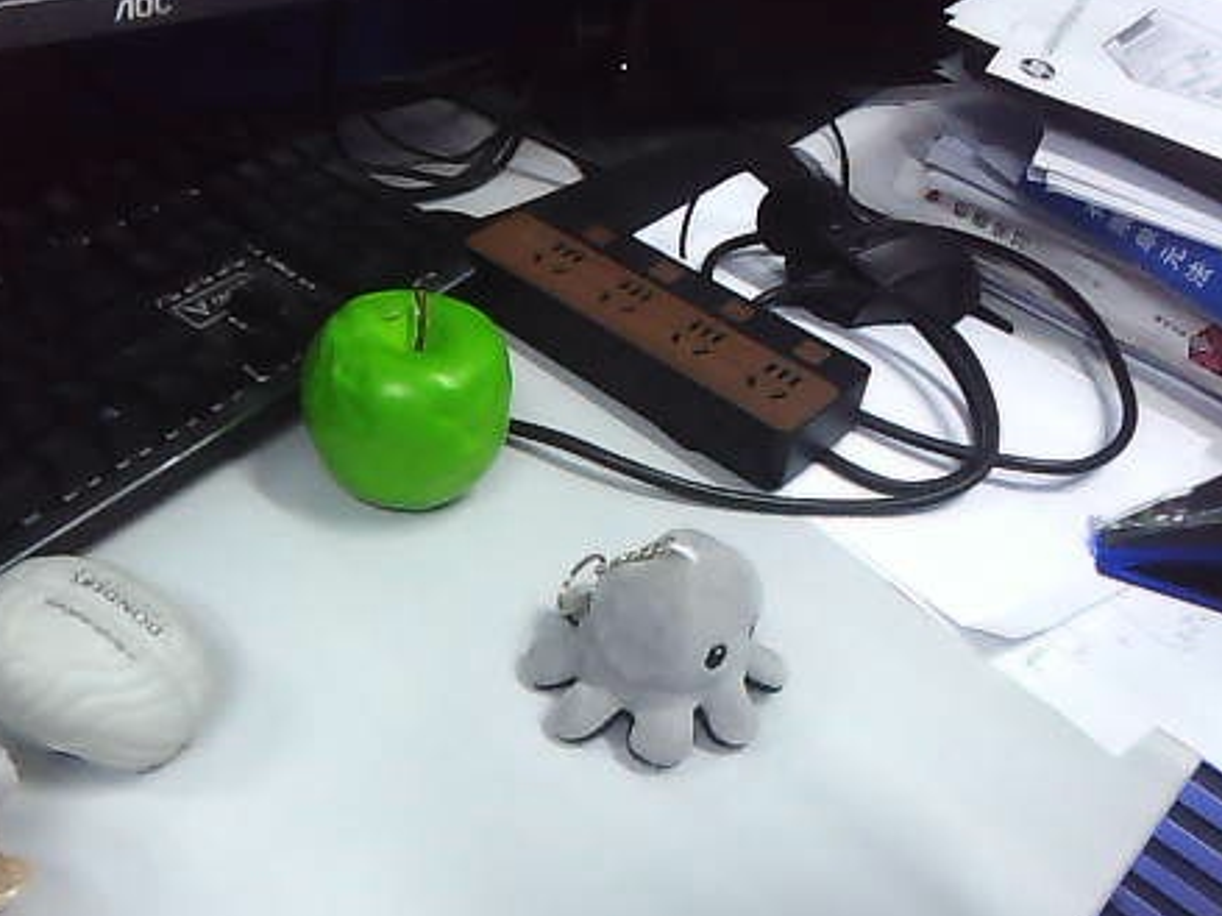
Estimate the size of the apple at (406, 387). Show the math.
Physical size ≈ 8.2 cm
Endpoints: (406, 290), (406, 508)
Apparent size = 508 − 290 = 218 px
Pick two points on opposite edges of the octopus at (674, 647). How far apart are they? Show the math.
Physical size ≈ 7.8 cm
Endpoints: (543, 687), (756, 623)
Apparent size = √((756 − 543)² + (687 − 623)²) = 222 px
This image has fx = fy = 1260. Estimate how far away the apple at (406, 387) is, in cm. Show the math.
Distance from the camera = focal length × physical size ÷ apparent size = 1260 × 8.2 ÷ 218 = 47.4 cm
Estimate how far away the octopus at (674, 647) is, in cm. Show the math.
Distance from the camera = focal length × physical size ÷ apparent size = 1260 × 7.8 ÷ 222 = 44.3 cm
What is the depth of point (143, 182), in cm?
54.2
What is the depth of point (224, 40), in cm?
66.9
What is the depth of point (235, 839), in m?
0.378
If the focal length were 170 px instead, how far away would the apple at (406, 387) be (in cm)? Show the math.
Distance from the camera = focal length × physical size ÷ apparent size = 170 × 8.2 ÷ 218 = 6.4 cm
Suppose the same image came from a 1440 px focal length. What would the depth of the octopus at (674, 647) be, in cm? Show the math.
Distance from the camera = focal length × physical size ÷ apparent size = 1440 × 7.8 ÷ 222 = 50.6 cm
